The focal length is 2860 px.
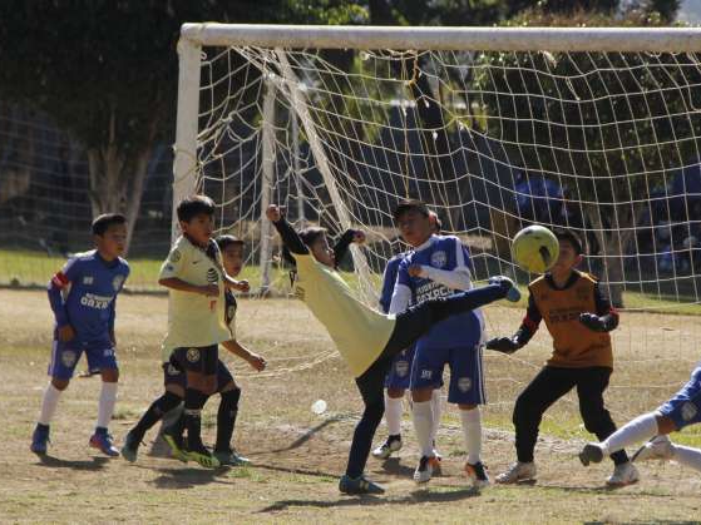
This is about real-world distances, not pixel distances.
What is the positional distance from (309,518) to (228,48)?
26.9ft

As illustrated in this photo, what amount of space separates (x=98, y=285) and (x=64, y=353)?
0.51 m

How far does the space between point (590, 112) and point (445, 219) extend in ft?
11.8

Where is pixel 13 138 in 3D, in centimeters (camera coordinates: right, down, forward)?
(-724, -267, 6146)

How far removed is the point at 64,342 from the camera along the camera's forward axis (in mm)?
18390

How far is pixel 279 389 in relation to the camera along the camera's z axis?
24919mm

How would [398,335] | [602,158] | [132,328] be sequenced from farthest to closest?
[132,328] → [602,158] → [398,335]

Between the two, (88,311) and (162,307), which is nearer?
(88,311)

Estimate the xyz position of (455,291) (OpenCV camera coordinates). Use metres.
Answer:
(0.63, 0.17, 17.10)

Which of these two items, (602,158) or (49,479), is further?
(602,158)

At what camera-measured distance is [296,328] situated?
32419mm

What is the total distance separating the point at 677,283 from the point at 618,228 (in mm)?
727

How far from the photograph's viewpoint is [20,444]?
1894cm

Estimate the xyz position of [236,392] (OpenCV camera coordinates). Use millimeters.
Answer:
(-729, 834, 18279)

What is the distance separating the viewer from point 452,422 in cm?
2132

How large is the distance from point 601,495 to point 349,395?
26.8 feet

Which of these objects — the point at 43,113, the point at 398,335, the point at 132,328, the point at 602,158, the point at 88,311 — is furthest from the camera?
the point at 43,113

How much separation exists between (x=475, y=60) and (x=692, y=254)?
12782mm

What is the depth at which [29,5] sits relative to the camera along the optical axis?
41.0 meters

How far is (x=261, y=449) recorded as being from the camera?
19762mm

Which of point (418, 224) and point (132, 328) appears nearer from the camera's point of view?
point (418, 224)

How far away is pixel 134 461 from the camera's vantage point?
708 inches

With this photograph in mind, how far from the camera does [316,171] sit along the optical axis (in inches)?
1022
